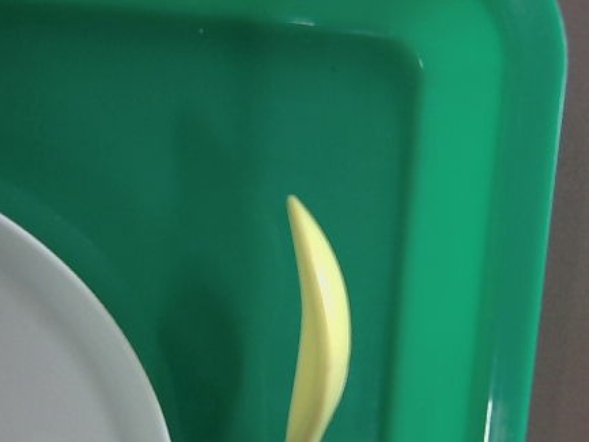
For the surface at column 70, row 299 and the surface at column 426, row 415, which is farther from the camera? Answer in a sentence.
The surface at column 426, row 415 is the more distant one.
